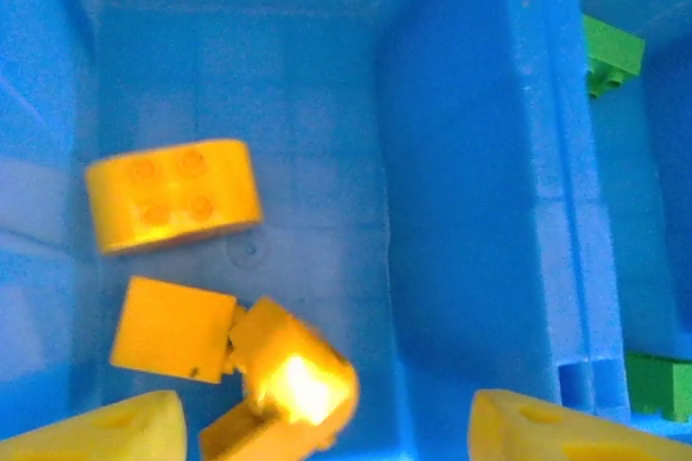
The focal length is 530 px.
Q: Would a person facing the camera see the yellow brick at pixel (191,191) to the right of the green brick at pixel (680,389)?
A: Yes
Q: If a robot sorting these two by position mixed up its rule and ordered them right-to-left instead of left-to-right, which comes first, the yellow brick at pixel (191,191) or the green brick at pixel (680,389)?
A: The green brick
